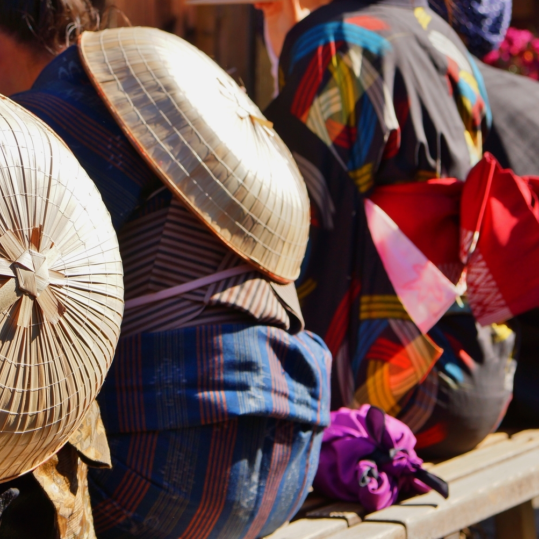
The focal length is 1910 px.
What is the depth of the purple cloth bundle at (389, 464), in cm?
414.5
